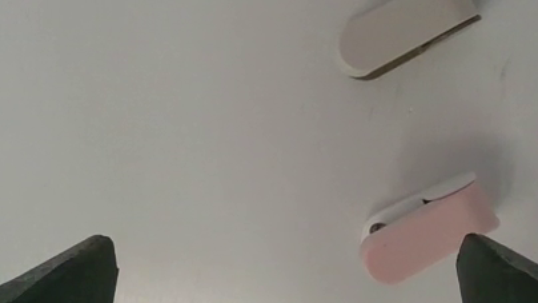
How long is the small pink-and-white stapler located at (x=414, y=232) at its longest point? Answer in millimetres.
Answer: 62 millimetres
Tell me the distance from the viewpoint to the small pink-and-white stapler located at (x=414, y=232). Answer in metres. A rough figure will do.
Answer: 0.25 metres
